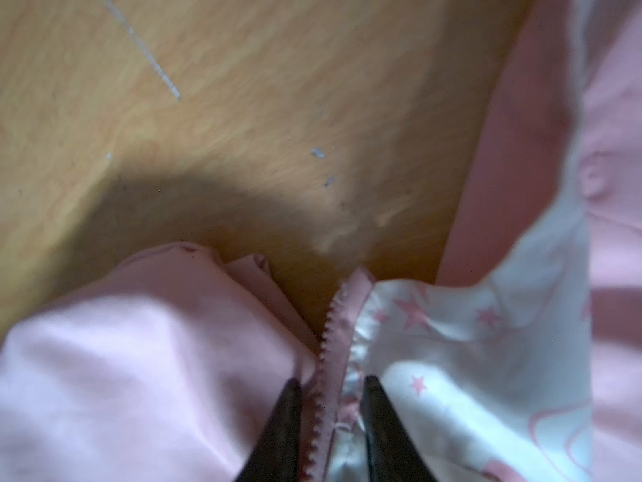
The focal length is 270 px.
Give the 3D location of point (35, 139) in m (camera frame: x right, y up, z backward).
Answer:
(-0.174, 0.058, -0.169)

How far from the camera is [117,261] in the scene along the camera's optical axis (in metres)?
0.177

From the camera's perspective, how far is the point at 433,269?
0.353 feet

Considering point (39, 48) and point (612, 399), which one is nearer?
point (612, 399)

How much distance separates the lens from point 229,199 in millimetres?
132

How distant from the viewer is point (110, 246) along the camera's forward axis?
0.174 meters

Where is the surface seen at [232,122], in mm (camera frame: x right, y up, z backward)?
(-39, 49, -119)

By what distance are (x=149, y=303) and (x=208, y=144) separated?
2.74 inches

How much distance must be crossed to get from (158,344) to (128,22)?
13.2cm

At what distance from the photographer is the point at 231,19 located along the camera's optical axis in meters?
0.106

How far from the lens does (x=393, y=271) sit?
0.114 metres

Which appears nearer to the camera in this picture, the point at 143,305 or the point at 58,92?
the point at 143,305

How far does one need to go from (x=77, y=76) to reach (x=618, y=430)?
273 millimetres

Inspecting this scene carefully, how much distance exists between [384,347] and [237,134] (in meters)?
0.102

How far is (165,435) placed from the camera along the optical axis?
108mm

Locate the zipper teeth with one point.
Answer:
[325,333]

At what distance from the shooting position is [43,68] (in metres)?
0.149

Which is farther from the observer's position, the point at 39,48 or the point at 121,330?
the point at 39,48
